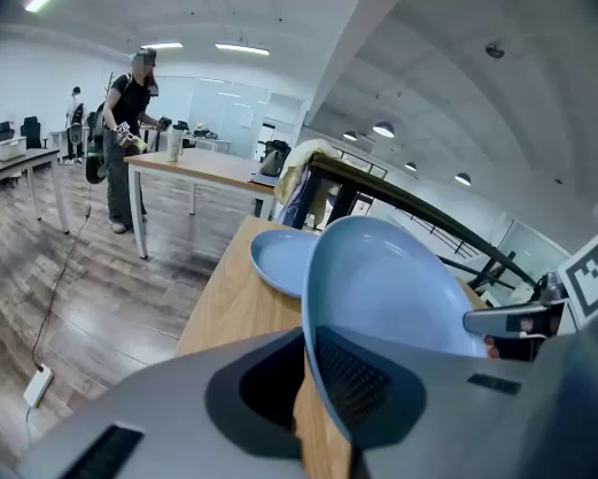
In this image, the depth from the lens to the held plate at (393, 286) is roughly 0.17 metres.
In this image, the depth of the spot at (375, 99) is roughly 3.50 metres.
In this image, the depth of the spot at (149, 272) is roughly 1.01 metres.
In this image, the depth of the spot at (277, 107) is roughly 3.95 metres.
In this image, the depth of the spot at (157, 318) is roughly 0.79 metres.
